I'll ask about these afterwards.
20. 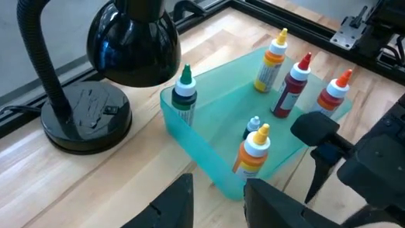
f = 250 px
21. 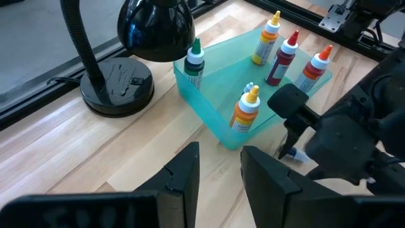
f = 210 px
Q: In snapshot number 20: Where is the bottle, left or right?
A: right
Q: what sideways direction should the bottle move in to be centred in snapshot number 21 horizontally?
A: left
